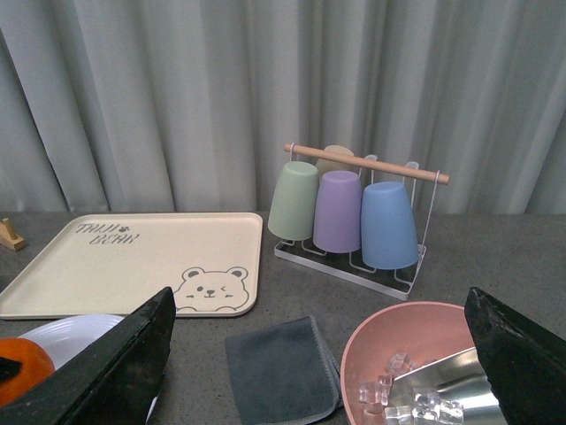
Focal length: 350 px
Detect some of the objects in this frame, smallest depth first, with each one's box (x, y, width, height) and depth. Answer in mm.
- clear ice cube: [413, 389, 29, 29], 332 mm
- orange round fruit: [0, 338, 55, 68], 339 mm
- clear ice cube: [386, 352, 31, 25], 377 mm
- pink bowl: [340, 302, 134, 123], 387 mm
- dark gray cloth: [226, 317, 116, 108], 411 mm
- white plate: [20, 314, 103, 55], 437 mm
- blue cup: [361, 182, 57, 88], 478 mm
- purple cup: [313, 170, 50, 83], 512 mm
- cup drying rack: [274, 143, 175, 157], 543 mm
- green cup: [268, 161, 51, 80], 547 mm
- cream bear tray: [0, 212, 263, 108], 604 mm
- small wooden stand: [0, 218, 27, 33], 635 mm

